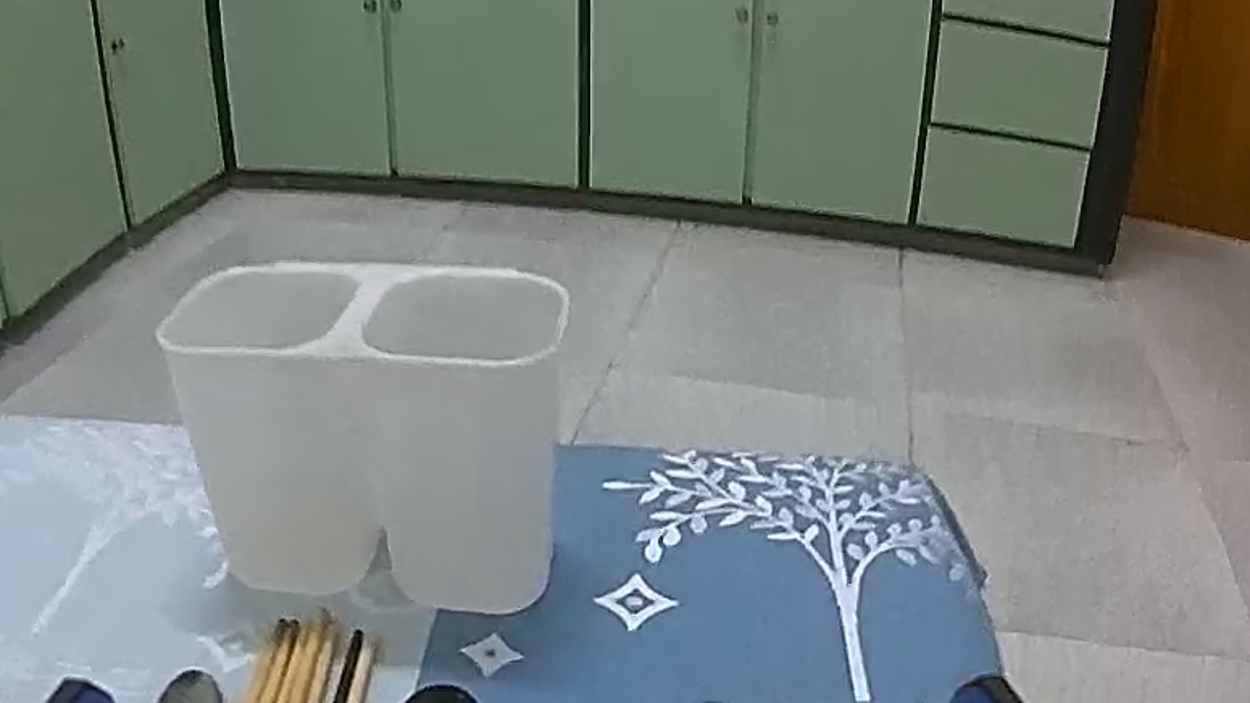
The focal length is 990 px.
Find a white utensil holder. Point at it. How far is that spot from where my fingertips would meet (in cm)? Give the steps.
Where the fingertips would meet: at (543, 687), depth ~ 12.9 cm
White utensil holder: at (347, 399), depth ~ 34.8 cm
Ahead = object depth - fingertip depth = 34.8 - 12.9 = 21.9 cm
Right of the fingertips ~ -6.8 cm
Down from the fingertips ~ -4.2 cm
Distance = sqrt(ahead**2 + right**2 + down**2) = sqrt(21.9**2 + (-6.8)**2 + (-4.2)**2) = 23.3 cm
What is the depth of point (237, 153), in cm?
240.2
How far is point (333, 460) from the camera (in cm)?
36.9
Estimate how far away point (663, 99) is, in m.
2.02
